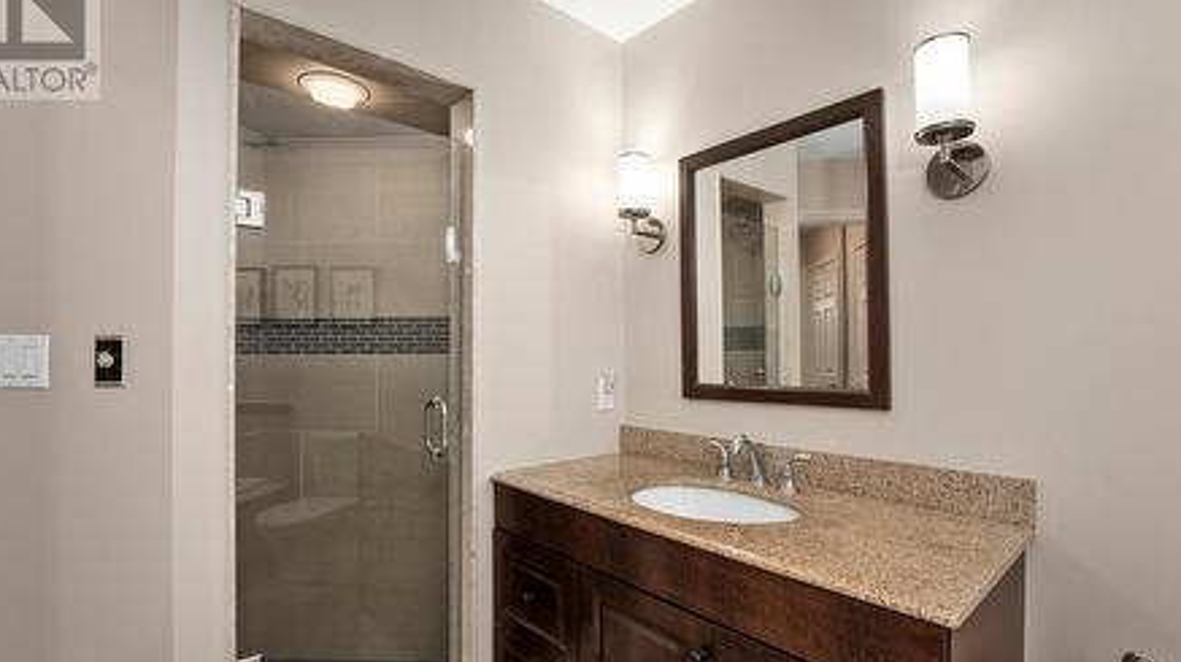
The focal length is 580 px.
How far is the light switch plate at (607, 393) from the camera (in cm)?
220.1
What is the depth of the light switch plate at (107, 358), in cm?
126.2
